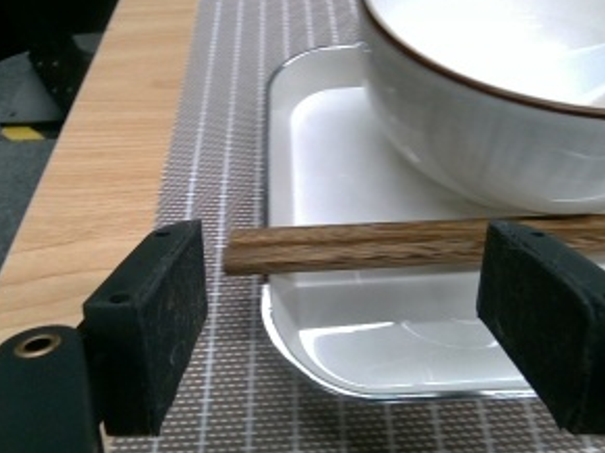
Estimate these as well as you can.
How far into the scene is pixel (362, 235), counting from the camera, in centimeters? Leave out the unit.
12.9
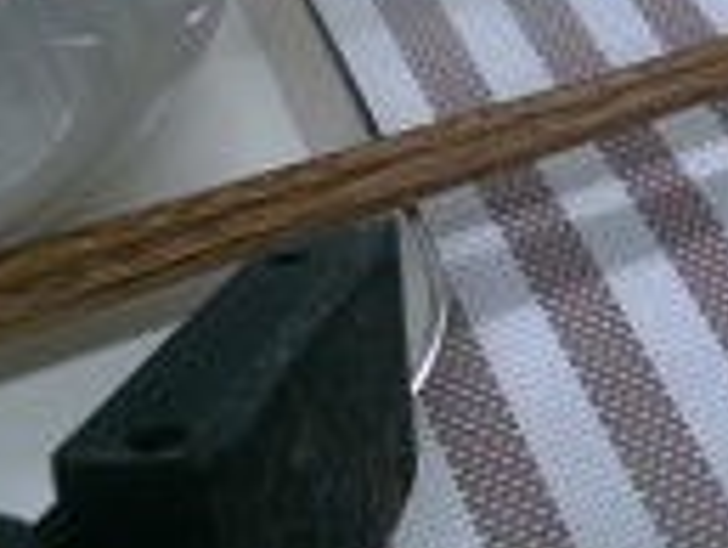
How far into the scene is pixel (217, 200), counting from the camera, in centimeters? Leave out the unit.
18.2
